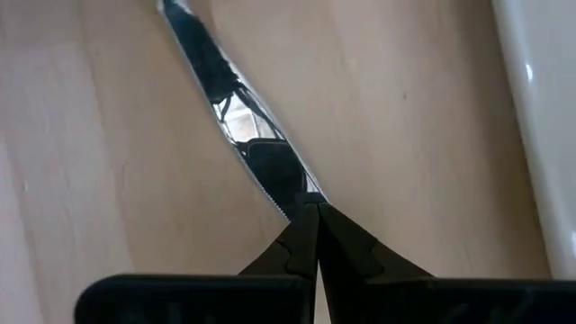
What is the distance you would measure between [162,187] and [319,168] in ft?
0.188

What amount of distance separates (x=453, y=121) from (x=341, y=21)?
0.059m

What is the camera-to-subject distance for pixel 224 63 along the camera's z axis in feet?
0.351

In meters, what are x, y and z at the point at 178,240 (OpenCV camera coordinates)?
(-0.040, 0.027, 0.104)

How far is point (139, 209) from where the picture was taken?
10.3 centimetres

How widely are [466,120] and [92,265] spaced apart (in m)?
0.150

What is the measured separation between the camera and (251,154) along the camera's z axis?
0.107 metres

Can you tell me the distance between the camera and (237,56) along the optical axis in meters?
0.108

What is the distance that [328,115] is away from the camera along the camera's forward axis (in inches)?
4.35

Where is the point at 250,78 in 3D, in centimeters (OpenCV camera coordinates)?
(-1.5, -3.2, 10.8)

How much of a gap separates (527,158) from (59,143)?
176mm

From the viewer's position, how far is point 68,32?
0.103 m

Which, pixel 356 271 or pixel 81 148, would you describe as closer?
pixel 356 271

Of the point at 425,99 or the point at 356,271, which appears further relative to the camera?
the point at 425,99

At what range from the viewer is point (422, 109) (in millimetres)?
114

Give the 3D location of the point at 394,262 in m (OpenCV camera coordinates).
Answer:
(0.022, 0.021, 0.062)

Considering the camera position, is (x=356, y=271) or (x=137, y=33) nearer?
(x=356, y=271)

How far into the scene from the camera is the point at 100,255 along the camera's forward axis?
0.101m

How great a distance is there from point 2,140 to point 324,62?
0.117m

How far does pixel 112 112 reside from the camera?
10.4cm
